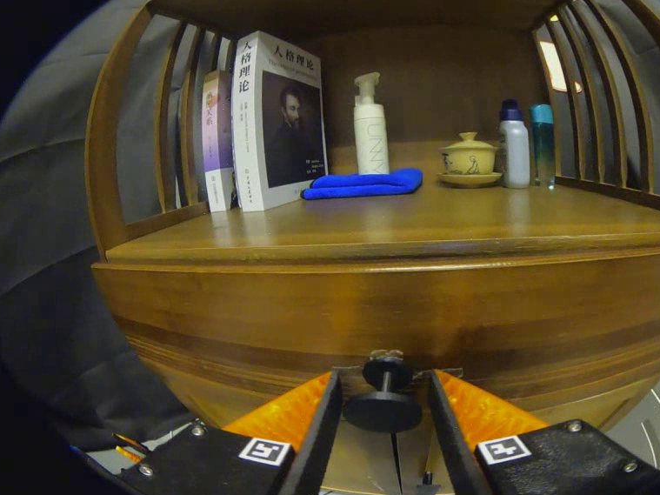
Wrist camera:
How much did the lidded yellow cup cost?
I can't tell from the photo.
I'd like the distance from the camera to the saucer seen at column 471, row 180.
About 313mm.
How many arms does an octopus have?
An octopus has eight arms.
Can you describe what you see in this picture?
My gripper is in front of a dark round knob on a wooden cabinet, with books, a blue cloth, a lidded cup on a saucer and some bottles on the shelf above.
